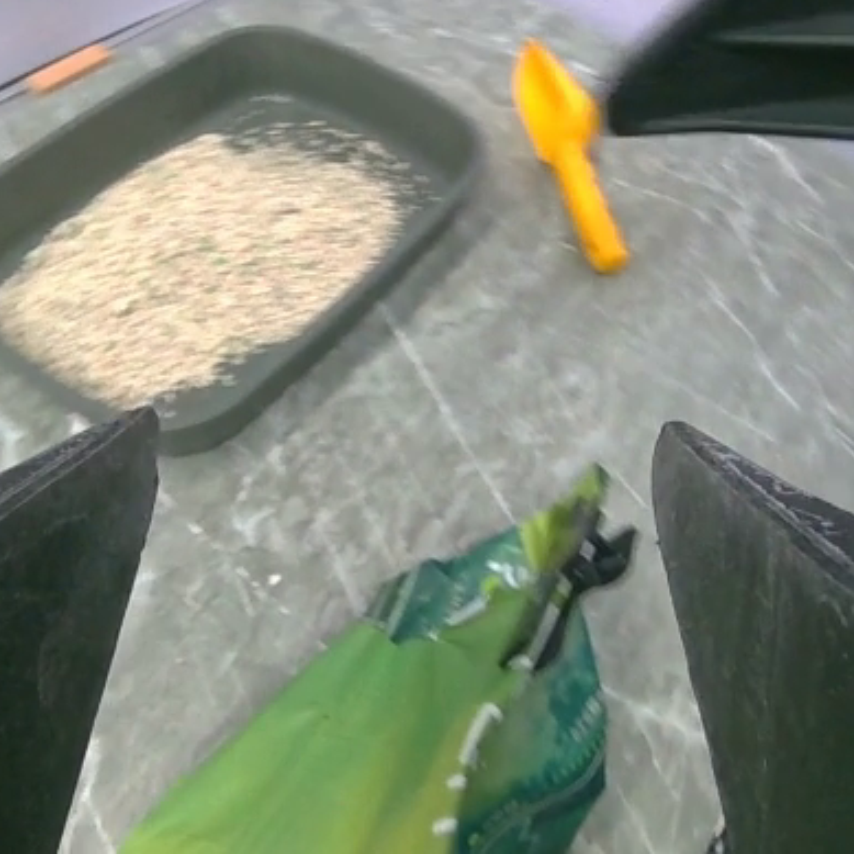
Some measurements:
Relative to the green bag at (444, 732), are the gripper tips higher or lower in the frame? Higher
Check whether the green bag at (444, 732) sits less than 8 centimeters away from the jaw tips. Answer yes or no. No
